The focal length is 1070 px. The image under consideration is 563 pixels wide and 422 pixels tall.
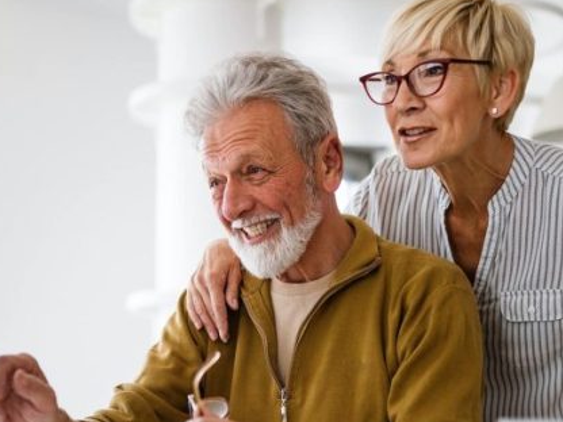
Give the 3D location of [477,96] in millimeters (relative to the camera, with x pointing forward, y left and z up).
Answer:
(1769, -318, 186)

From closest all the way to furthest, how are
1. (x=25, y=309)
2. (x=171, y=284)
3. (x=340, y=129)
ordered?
(x=171, y=284), (x=25, y=309), (x=340, y=129)

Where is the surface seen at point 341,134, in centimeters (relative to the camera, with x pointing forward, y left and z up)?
(684, -38, 49)

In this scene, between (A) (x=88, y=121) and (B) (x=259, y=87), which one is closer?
(B) (x=259, y=87)

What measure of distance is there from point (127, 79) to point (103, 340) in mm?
1470

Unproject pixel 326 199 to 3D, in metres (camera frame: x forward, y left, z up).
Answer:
(1.75, -0.07, 0.02)

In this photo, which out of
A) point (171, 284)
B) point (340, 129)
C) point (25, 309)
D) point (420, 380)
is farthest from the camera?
point (340, 129)

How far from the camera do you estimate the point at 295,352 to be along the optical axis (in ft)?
5.46

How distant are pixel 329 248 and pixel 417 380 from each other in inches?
11.6

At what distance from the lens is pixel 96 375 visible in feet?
19.1

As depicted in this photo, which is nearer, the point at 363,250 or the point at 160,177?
the point at 363,250

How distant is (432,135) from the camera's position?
1.75 m

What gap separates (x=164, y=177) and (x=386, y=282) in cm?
250

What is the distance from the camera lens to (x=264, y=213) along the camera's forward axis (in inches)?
66.4

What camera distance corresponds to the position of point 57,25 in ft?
18.6

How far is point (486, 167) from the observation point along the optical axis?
1843 mm

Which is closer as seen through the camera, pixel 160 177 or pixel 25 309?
pixel 160 177

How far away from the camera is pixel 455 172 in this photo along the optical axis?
1.84m

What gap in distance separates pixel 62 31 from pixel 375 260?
4.34 metres

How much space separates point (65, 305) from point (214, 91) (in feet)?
13.5

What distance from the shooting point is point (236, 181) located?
5.48 feet

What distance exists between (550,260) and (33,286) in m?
4.08

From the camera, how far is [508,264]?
182 centimetres
